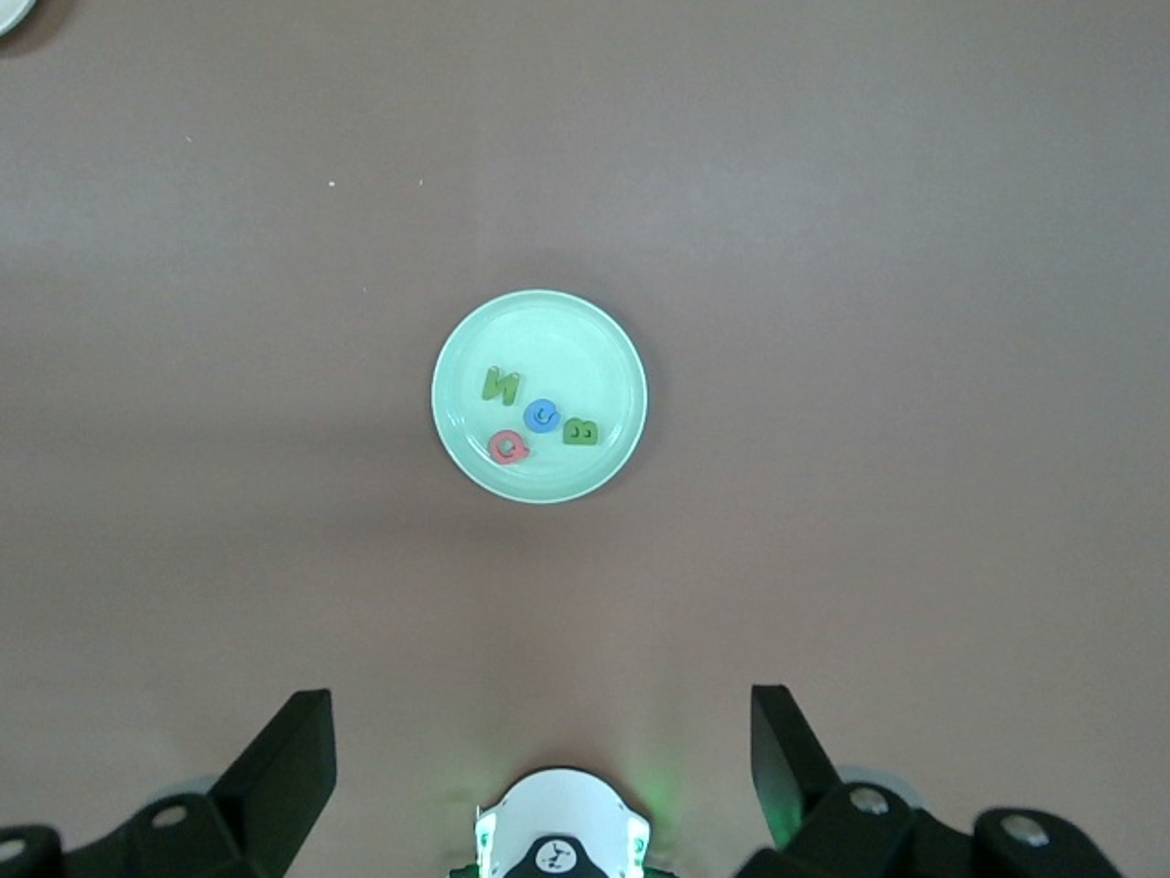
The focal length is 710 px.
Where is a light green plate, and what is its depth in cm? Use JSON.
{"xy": [538, 392], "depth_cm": 67.4}
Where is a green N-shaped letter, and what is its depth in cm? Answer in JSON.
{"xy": [498, 385], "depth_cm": 67.3}
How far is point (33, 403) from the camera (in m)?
0.690
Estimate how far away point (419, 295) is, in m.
0.662
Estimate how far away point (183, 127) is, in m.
0.637
